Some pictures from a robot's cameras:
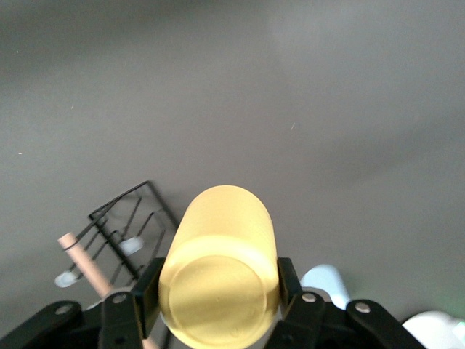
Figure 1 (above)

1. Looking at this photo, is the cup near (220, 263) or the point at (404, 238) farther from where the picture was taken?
The point at (404, 238).
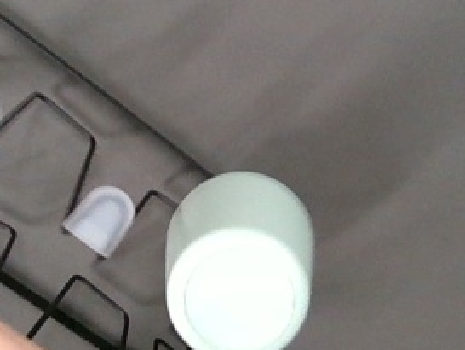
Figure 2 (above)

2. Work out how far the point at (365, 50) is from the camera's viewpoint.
15.7 inches.
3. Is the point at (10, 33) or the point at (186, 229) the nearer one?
The point at (186, 229).
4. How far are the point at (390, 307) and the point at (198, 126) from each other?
7.1 inches.
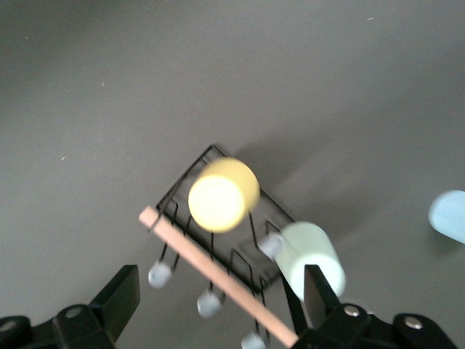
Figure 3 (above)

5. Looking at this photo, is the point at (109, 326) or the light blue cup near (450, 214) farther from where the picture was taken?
The light blue cup near (450, 214).
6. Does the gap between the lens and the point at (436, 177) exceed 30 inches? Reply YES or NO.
NO.
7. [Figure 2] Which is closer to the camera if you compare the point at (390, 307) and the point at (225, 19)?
The point at (225, 19).
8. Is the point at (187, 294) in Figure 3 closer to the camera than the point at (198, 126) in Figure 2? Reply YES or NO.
NO.
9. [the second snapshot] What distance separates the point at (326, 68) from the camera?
15.7 inches.
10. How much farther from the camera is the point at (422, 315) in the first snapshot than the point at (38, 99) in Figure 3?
8.4 inches.
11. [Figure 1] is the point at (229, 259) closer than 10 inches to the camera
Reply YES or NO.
YES.
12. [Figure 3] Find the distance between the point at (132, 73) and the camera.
15.5 inches.
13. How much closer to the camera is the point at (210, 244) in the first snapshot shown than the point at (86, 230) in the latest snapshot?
12.3 inches.
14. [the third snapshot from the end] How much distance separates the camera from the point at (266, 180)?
20.5 inches.
